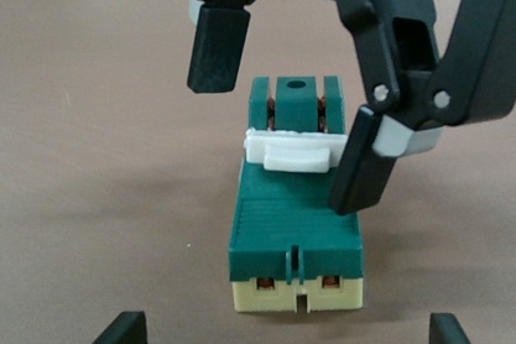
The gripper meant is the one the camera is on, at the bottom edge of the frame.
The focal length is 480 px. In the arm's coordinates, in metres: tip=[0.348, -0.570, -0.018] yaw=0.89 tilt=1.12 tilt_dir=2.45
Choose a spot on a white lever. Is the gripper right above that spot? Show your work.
White lever: pixel (292, 151)
Where the gripper would land: (289, 342)
Error right in the image ~ 0.001 m
Error up in the image ~ 0.040 m
Image right, in the arm's axes = (cos(yaw), sin(yaw)) = (cos(0.89), sin(0.89)) = (0.629, 0.777)
Image up, in the arm's axes = (-sin(yaw), cos(yaw)) = (-0.777, 0.629)
Move = error right * image right + error up * image up = 0.001 * (0.629, 0.777) + 0.040 * (-0.777, 0.629) = (-0.030, 0.026) m
Goal = tip + move = (0.348, -0.570) + (-0.030, 0.026) = (0.318, -0.544) m
Distance to move = sqrt((-0.030)**2 + 0.026**2) = 0.040 m
Lined up (within 0.02 m)? 0.040 >= 0.02, so no
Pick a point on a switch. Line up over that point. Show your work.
Switch: pixel (297, 232)
Where the gripper would land: (289, 342)
Error right in the image ~ 0.004 m
Error up in the image ~ 0.013 m
Image right, in the arm's axes = (cos(yaw), sin(yaw)) = (cos(0.89), sin(0.89)) = (0.629, 0.777)
Image up, in the arm's axes = (-sin(yaw), cos(yaw)) = (-0.777, 0.629)
Move = error right * image right + error up * image up = 0.004 * (0.629, 0.777) + 0.013 * (-0.777, 0.629) = (-0.008, 0.011) m
Goal = tip + move = (0.348, -0.570) + (-0.008, 0.011) = (0.340, -0.559) m
Distance to move = sqrt((-0.008)**2 + 0.011**2) = 0.014 m
Lined up already (within 0.02 m)? 0.014 < 0.02, so yes
